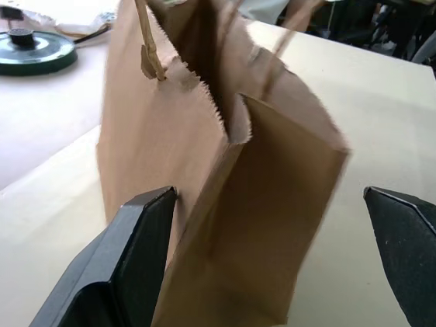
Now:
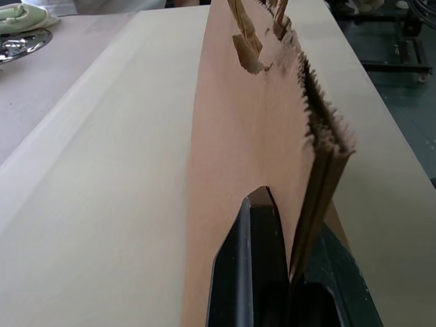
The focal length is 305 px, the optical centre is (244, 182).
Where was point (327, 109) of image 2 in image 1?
on the gripper
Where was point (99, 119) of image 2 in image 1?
hidden
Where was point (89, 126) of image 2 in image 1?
hidden
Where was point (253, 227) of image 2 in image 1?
on the gripper
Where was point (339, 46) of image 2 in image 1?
[434, 128]
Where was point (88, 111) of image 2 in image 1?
hidden
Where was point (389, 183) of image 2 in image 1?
out of view
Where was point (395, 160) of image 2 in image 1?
out of view
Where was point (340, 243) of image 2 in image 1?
on the gripper
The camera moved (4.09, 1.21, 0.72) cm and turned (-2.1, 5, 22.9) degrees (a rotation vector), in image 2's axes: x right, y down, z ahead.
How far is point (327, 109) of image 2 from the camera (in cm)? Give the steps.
In image 1: it moves with the camera, so can't triangulate
Depth by eye ≈ 6.5 cm
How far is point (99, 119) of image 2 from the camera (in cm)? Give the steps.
In image 1: hidden, so can't triangulate
Depth by eye ≈ 34.1 cm
